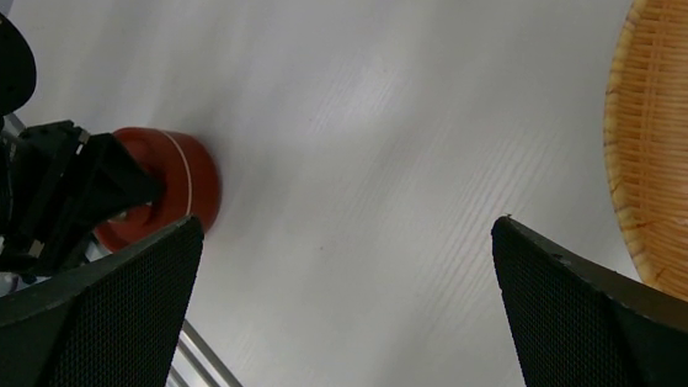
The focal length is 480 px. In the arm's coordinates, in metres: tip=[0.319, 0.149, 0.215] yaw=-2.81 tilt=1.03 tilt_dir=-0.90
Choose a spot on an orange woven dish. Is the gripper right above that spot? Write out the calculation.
Orange woven dish: pixel (677, 115)
Going straight down, the gripper lands at: (492, 208)
Gap right in the image ≈ 0.107 m
Gap up in the image ≈ 0.055 m
Image right, in the arm's axes = (cos(yaw), sin(yaw)) = (cos(-2.81), sin(-2.81)) = (-0.946, -0.326)
Image up, in the arm's axes = (-sin(yaw), cos(yaw)) = (0.326, -0.946)
Move = gap right × image right + gap up × image up = 0.107 × (-0.946, -0.326) + 0.055 × (0.326, -0.946) = (-0.083, -0.087) m
Goal = tip + move = (0.319, 0.149) + (-0.083, -0.087) = (0.236, 0.062) m
Distance to move = √((-0.083)² + (-0.087)²) = 0.120 m
Lined up (within 0.02 m)? 0.120 ≥ 0.02, so no
